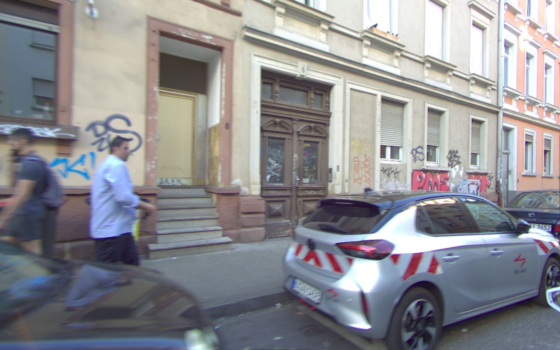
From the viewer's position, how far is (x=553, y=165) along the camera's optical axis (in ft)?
50.0

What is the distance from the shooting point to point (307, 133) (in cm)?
710

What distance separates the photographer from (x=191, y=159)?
6451mm

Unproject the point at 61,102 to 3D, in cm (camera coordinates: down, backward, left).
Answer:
(-109, -440, 338)

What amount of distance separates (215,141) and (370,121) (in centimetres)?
446

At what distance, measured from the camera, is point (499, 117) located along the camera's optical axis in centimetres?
1195

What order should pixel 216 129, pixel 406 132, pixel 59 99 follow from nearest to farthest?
pixel 59 99, pixel 216 129, pixel 406 132

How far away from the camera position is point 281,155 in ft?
22.1

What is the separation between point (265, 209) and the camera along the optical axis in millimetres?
6472

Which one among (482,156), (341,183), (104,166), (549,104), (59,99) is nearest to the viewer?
(104,166)

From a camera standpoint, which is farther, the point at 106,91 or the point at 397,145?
the point at 397,145

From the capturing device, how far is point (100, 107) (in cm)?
467

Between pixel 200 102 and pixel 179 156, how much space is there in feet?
4.40

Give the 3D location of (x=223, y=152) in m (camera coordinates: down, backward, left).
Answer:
(-0.47, -5.75, 1.18)

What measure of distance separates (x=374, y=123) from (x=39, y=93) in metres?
9.56

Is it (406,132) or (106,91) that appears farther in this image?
(406,132)

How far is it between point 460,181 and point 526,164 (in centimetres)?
697

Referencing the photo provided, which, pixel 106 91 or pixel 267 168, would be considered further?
pixel 267 168

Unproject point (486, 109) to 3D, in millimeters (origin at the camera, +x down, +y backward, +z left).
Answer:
(-2588, -11405, -8131)

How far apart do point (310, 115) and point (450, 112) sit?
5949 mm

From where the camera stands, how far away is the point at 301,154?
723 centimetres

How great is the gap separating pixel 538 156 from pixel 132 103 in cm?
1790

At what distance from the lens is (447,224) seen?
3.24m
